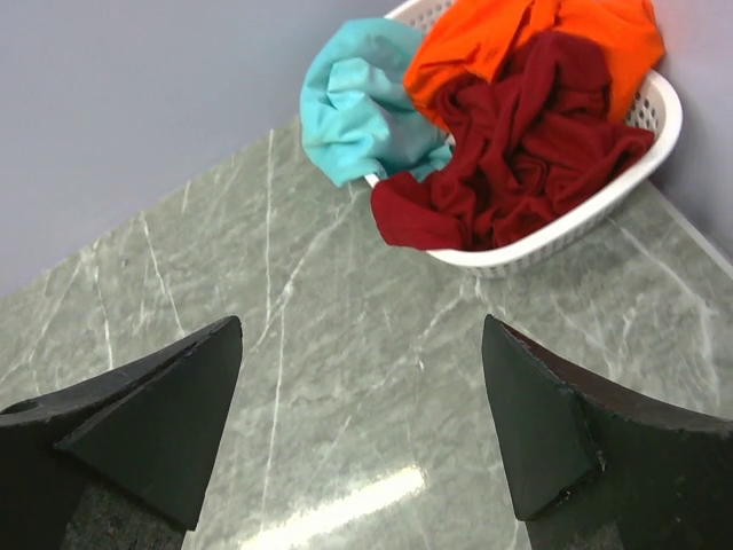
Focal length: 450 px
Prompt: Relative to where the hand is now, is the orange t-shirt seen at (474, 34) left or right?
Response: right

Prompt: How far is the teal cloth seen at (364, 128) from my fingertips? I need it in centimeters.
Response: approx. 33.3 cm

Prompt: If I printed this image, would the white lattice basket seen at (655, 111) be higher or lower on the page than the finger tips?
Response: higher

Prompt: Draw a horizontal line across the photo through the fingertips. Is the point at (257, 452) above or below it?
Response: below

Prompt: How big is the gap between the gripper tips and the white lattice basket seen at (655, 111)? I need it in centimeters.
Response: approx. 34.8 cm

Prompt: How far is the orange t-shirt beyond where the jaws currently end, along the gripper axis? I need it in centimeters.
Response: approx. 37.8 cm

